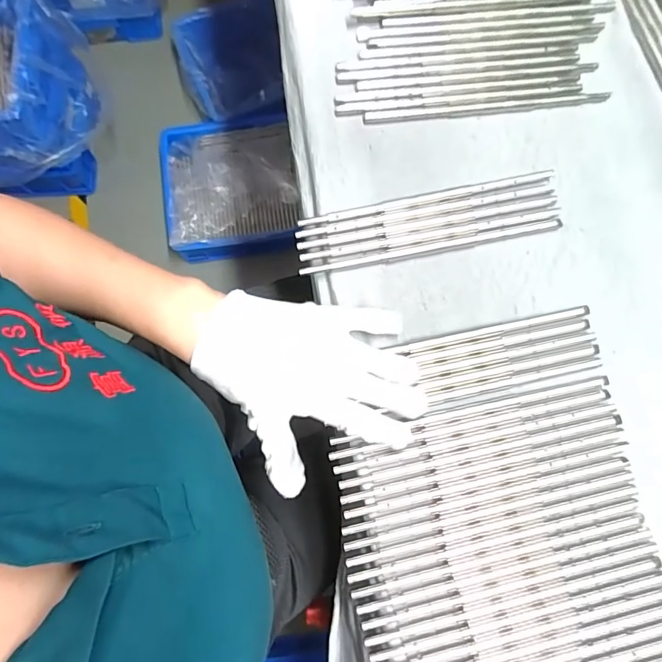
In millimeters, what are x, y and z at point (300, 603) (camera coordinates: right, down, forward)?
(-31, 275, 468)

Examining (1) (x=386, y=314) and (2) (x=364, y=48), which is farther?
(2) (x=364, y=48)

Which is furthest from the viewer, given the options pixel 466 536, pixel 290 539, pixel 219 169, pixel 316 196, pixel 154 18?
pixel 154 18

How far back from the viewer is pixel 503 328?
355 mm

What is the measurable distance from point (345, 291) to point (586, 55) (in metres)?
0.299

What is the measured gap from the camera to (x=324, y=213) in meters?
0.370

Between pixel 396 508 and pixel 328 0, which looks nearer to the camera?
pixel 396 508

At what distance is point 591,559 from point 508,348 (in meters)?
0.156

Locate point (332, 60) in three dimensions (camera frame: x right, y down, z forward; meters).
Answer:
(0.001, -0.231, 0.396)

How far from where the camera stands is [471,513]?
0.326 metres

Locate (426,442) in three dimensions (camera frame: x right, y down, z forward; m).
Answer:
(0.069, 0.081, 0.335)

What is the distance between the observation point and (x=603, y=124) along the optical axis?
39.0 cm

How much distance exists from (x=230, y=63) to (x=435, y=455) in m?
1.189

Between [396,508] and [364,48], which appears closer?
[396,508]

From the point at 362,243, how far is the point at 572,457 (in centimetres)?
22.1

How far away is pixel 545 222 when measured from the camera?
374 mm

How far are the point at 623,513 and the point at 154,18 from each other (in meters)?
1.372

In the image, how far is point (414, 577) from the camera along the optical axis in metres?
0.316

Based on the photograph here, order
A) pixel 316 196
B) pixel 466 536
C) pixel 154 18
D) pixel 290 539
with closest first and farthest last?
pixel 466 536 → pixel 316 196 → pixel 290 539 → pixel 154 18

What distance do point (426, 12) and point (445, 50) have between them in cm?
3.7

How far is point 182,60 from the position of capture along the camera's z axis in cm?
110.3

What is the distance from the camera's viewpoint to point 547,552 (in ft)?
1.055

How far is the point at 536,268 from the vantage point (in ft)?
1.210
